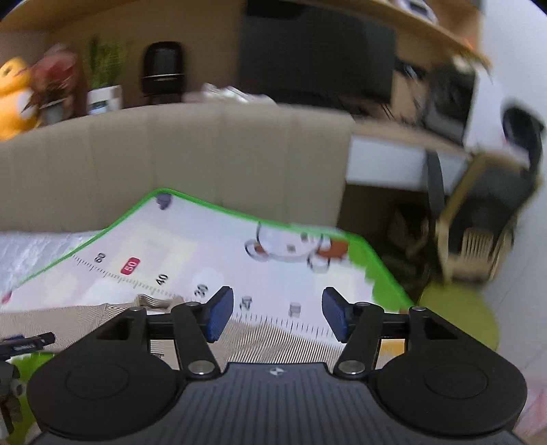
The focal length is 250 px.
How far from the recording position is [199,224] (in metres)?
0.649

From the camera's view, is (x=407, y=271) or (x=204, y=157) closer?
(x=204, y=157)

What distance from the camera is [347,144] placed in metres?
0.655

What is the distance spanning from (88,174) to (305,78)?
85.2cm

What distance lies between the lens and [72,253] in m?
0.519

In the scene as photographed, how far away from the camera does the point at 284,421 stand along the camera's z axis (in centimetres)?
4.0

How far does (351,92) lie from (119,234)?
1.020 m

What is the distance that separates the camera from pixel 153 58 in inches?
31.00

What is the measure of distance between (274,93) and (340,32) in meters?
0.415

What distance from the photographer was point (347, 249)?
635 mm

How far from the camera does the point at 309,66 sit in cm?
86.5

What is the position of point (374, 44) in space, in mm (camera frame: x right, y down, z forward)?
(431, -836, 838)

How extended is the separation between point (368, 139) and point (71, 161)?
89.8 cm

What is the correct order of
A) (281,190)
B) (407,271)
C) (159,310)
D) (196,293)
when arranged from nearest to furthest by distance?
(159,310), (196,293), (281,190), (407,271)

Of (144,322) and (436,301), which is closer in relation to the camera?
(144,322)

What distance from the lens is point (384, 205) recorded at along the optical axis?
109.1 centimetres

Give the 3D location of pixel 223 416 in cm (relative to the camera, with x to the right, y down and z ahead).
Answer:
(-1.1, 3.7, 4.1)

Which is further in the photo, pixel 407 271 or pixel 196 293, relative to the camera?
pixel 407 271

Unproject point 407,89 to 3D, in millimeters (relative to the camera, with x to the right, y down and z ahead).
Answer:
(732, -810, 1128)

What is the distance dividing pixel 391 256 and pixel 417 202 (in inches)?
11.77

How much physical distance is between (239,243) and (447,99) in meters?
1.278

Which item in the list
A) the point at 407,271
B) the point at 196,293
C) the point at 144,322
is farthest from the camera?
the point at 407,271

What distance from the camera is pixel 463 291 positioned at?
0.797 metres
